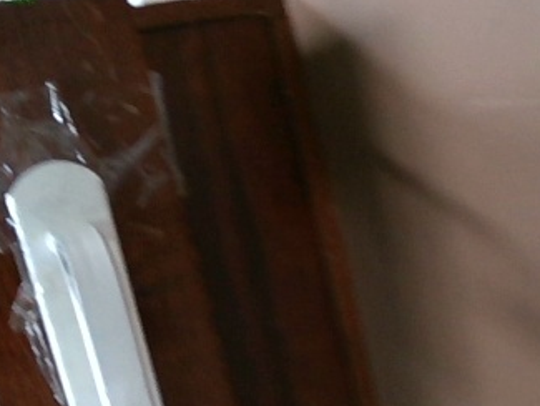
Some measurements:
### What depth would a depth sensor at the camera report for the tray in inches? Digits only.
Can't see any tray.

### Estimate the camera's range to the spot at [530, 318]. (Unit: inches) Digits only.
9.9

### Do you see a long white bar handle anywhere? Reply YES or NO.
YES.

